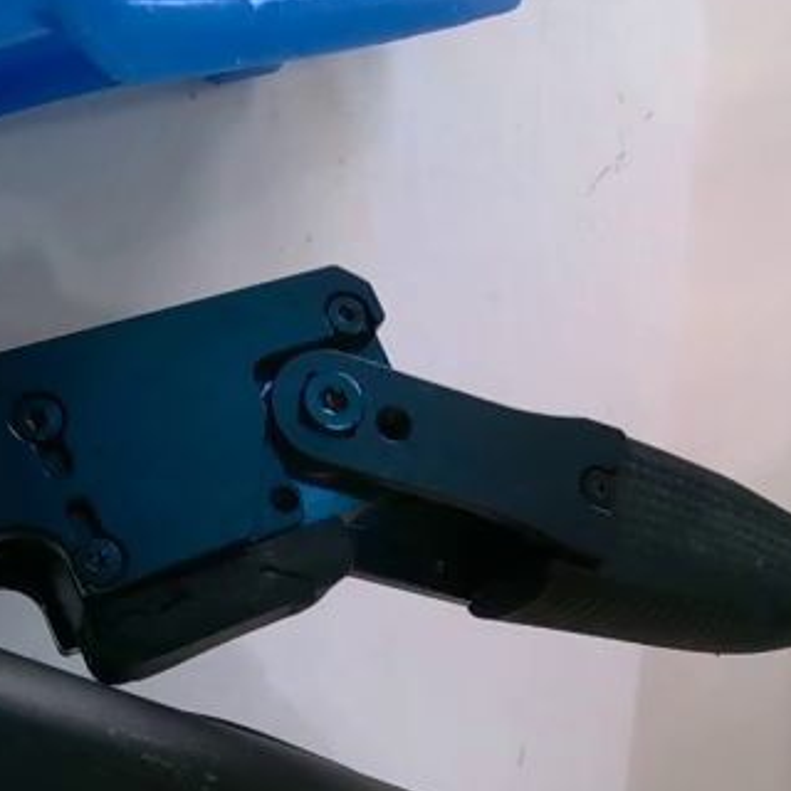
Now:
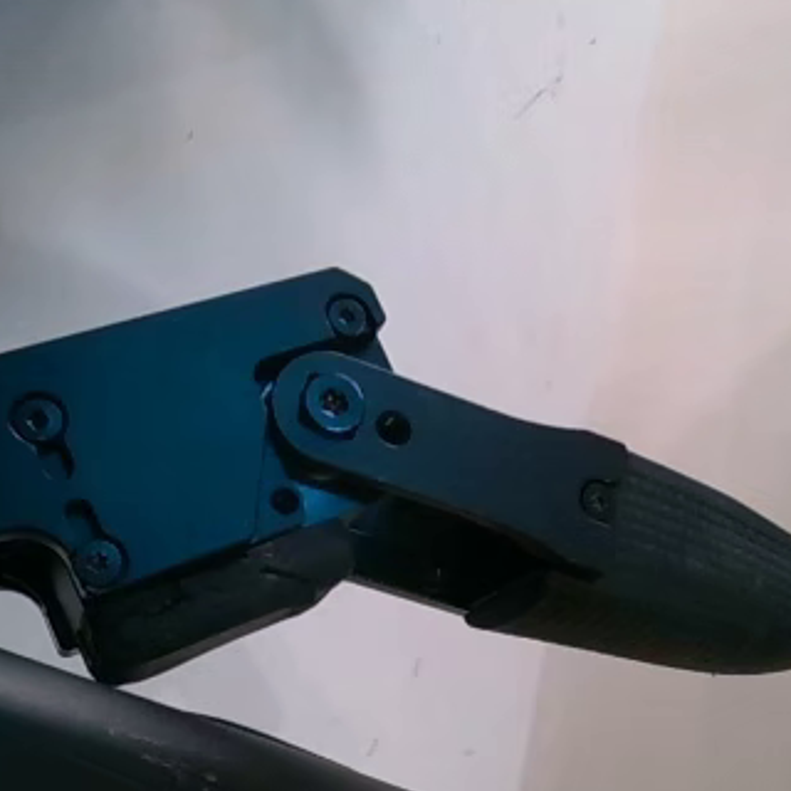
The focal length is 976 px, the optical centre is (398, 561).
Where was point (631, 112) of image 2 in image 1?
[683, 180]
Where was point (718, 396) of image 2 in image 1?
[779, 454]
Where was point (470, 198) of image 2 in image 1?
[547, 279]
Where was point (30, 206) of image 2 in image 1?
hidden
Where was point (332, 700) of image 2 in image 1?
out of view
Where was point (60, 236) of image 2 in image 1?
hidden
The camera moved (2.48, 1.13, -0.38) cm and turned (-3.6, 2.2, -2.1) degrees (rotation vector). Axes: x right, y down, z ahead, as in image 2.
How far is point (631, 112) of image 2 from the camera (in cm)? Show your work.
Same point in image 1: (683, 180)
Lens distortion: small
Corrected for the turn = (683, 180) rotated by (3.6, -2.2, 2.1) degrees = (665, 122)
Disparity in x = 665 - 631 = 34 px
Pixels from centre = 665 - 398 = 267 px
Depth = (focal length × move right - pixels from centre × move ahead) / disparity = (976 × 2.48 - 267 × (-0.38)) / 34 = (2420.48 - (-101.46)) / 34 = 2521.94 / 34 = 74.2 cm
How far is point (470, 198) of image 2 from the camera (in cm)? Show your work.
Same point in image 1: (547, 279)
Lens distortion: small
Corrected for the turn = (547, 279) rotated by (3.6, -2.2, 2.1) degrees = (523, 218)
Disparity in x = 523 - 470 = 53 px
Pixels from centre = 523 - 398 = 125 px
Depth = (focal length × move right - pixels from centre × move ahead) / disparity = (976 × 2.48 - 125 × (-0.38)) / 53 = (2420.48 - (-47.5)) / 53 = 2467.98 / 53 = 46.6 cm
